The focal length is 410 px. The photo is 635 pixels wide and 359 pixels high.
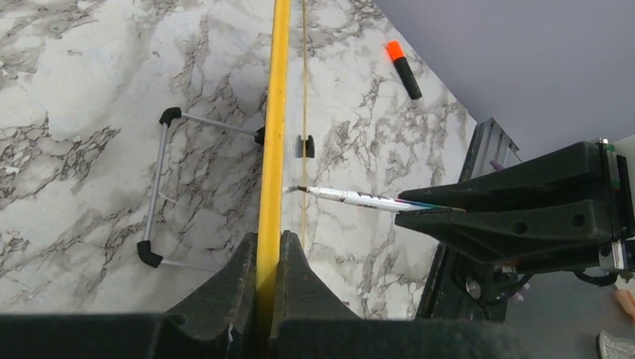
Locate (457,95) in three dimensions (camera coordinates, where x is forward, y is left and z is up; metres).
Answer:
(0.829, -0.274, 0.165)

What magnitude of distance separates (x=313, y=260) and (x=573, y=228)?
0.828ft

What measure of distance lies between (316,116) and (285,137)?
2.67 inches

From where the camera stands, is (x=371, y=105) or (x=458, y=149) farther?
(x=458, y=149)

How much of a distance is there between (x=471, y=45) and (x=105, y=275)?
710mm

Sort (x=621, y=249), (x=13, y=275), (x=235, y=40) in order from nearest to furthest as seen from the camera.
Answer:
(x=621, y=249) < (x=13, y=275) < (x=235, y=40)

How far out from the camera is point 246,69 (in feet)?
1.596

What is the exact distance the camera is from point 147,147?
36.7cm

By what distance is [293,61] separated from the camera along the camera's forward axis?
54.8 centimetres

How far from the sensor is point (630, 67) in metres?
0.686

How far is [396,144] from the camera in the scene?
2.020 feet

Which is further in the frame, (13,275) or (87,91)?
(87,91)

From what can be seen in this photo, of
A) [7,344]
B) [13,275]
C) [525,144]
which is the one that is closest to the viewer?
[7,344]

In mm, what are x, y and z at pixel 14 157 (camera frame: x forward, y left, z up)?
(296, 230, 17)

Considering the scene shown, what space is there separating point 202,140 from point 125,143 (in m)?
0.076

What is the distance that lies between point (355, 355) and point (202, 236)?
353 millimetres

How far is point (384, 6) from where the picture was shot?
782 mm

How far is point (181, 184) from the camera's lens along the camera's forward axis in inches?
14.72

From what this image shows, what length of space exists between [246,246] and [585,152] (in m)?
0.220

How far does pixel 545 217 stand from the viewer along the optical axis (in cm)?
25.2

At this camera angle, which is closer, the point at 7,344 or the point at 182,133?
the point at 7,344

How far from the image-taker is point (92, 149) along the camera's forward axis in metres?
0.335

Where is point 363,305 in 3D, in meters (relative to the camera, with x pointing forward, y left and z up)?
(0.451, -0.050, -0.139)
